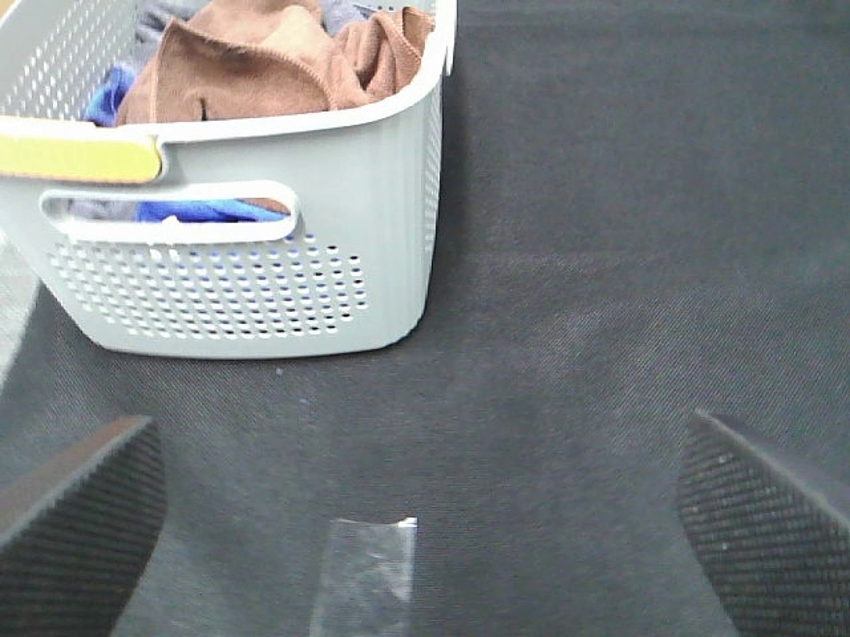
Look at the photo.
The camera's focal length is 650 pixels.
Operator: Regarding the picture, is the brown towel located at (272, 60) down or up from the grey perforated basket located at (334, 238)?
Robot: Up
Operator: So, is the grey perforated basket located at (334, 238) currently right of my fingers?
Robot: No
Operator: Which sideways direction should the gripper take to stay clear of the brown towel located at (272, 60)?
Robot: Right
